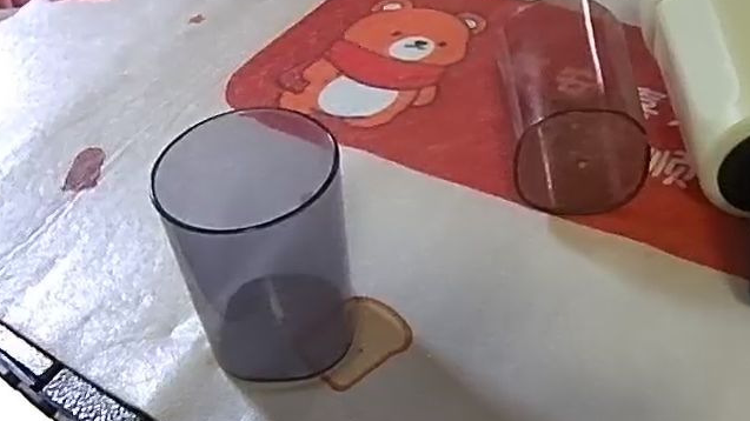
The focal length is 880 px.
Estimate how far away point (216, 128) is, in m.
0.32
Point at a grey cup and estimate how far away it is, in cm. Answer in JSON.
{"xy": [254, 247], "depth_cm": 28.3}
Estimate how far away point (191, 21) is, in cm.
56.0
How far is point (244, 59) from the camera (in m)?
0.52
